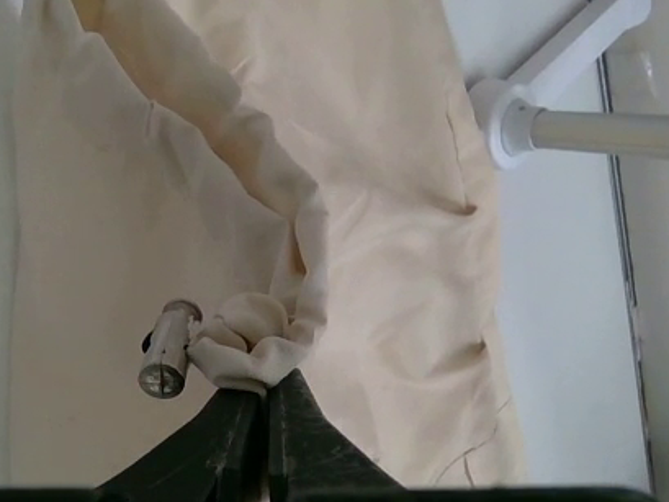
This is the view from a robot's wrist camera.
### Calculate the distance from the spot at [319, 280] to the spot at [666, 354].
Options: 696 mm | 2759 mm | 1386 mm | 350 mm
696 mm

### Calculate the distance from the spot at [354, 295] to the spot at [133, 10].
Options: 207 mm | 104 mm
207 mm

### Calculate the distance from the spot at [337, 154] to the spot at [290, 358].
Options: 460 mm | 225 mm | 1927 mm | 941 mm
225 mm

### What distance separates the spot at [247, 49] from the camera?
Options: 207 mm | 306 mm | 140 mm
306 mm

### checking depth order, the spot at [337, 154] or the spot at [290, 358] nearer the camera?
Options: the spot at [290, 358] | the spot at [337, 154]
the spot at [290, 358]

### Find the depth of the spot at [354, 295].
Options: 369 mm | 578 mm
369 mm

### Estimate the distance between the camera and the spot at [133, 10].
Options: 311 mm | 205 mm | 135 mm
205 mm

